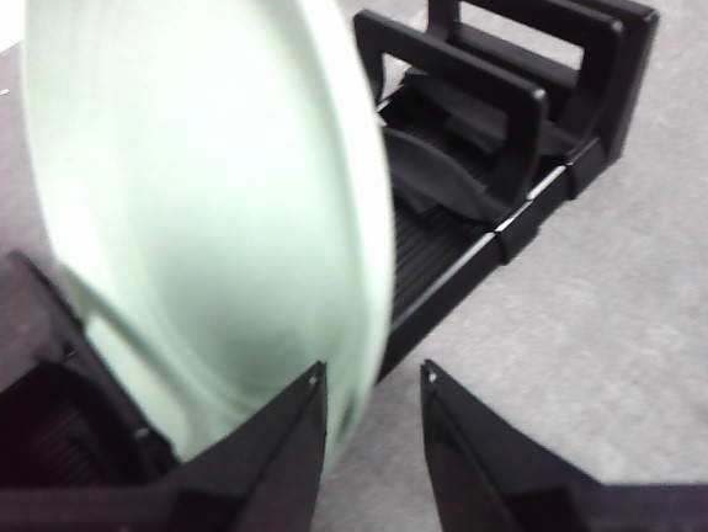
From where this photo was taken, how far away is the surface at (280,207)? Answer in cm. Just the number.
16.9
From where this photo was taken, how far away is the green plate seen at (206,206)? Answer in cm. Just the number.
19.7
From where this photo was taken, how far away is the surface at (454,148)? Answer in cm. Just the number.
27.8
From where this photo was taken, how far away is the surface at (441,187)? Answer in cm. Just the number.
26.7
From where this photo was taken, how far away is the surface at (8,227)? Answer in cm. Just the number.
33.5
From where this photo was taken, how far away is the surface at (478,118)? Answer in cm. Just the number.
28.2
